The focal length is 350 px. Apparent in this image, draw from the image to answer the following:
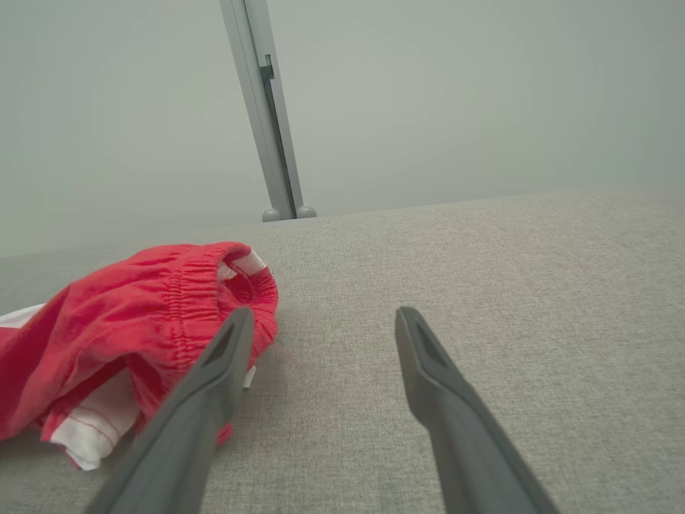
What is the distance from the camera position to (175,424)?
6.3 centimetres

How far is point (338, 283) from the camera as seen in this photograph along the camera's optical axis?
270mm

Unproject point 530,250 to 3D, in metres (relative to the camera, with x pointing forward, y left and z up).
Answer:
(0.291, -0.149, 0.005)

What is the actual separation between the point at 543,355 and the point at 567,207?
21.9 centimetres

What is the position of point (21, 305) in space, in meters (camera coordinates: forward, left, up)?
(0.295, 0.295, -0.043)

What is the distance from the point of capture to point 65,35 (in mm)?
557

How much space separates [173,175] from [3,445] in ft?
1.961

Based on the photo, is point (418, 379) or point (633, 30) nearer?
point (418, 379)

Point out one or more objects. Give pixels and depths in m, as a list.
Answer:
- waistband (197,285): 0.148 m

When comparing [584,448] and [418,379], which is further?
[584,448]

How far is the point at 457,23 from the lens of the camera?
0.557 metres

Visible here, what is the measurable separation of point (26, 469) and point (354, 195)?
0.627 meters

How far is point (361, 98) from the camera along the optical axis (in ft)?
2.018

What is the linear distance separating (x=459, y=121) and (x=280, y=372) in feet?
1.884

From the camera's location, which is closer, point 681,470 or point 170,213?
point 681,470

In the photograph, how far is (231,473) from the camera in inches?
6.01

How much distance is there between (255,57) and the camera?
0.590 m

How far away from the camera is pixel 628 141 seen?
0.642 meters
